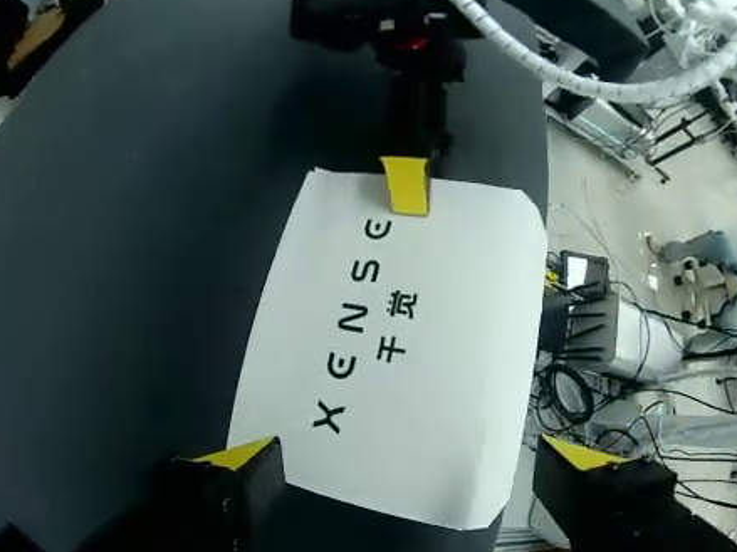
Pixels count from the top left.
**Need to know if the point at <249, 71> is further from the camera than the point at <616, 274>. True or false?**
False.

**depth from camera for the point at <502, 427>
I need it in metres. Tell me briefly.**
The depth is 0.152 metres.

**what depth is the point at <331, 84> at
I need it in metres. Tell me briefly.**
The camera is 0.314 metres from the point at <331, 84>.

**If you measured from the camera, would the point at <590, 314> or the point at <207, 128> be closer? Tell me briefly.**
Looks like the point at <207, 128>.

